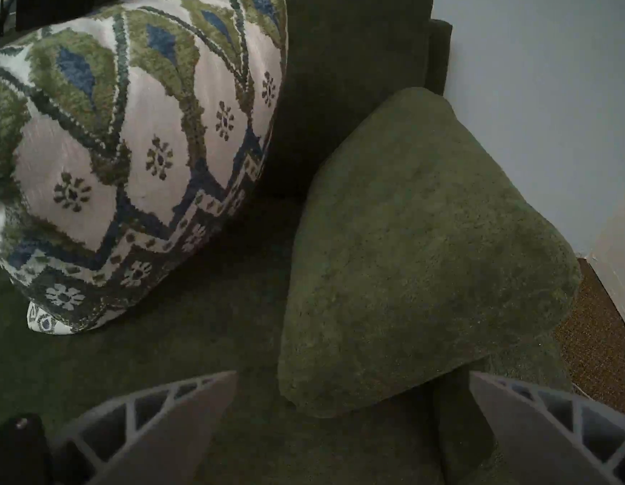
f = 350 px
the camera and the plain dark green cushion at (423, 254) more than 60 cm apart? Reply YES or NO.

NO

